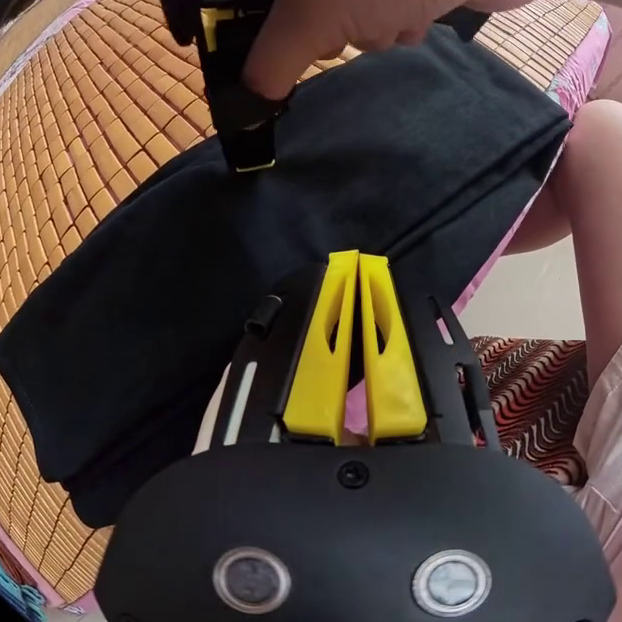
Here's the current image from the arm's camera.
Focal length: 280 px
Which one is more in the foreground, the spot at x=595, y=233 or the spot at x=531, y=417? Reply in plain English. The closer one is the spot at x=595, y=233.
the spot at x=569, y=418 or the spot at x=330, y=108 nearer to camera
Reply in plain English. I'd say the spot at x=330, y=108.
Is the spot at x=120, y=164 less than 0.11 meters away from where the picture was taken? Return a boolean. false
